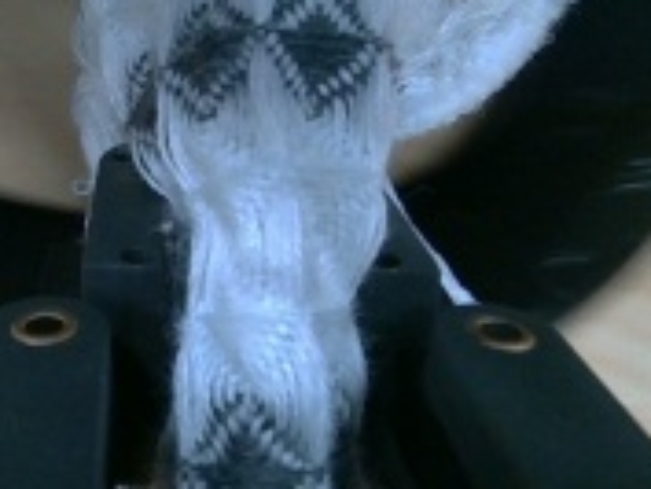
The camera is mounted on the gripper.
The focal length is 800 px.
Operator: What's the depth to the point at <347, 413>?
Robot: 7.6 centimeters
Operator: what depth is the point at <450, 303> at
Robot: 8.4 centimeters
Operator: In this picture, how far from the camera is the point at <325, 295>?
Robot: 7.5 centimeters
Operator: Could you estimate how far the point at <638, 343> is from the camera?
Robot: 16.4 centimeters
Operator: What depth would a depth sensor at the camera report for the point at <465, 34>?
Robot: 9.6 centimeters
